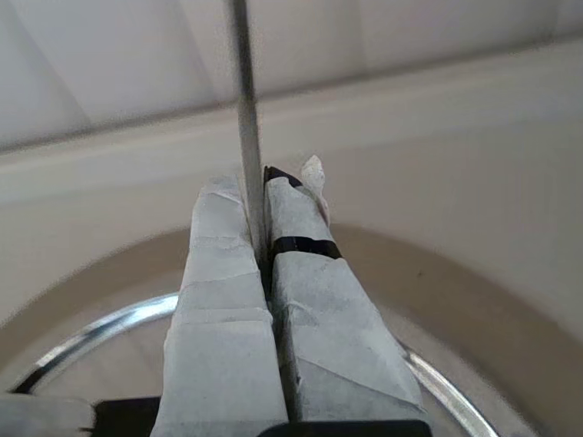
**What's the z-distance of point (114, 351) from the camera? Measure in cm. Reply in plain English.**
The z-distance from the camera to point (114, 351) is 21.6 centimetres.

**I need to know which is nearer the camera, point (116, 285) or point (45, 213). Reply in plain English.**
From the camera's viewpoint, the closer of point (116, 285) and point (45, 213) is point (116, 285).

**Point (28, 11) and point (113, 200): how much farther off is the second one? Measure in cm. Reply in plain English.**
The depth offset of point (113, 200) relative to point (28, 11) is 5.7 centimetres.

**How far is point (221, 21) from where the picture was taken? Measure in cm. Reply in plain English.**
The range from the camera to point (221, 21) is 22.9 centimetres.

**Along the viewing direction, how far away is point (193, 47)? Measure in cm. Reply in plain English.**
Seen from the camera, point (193, 47) lies at a depth of 23.8 centimetres.

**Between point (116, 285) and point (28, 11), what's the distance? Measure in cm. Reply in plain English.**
The actual distance between point (116, 285) and point (28, 11) is close to 13.9 centimetres.

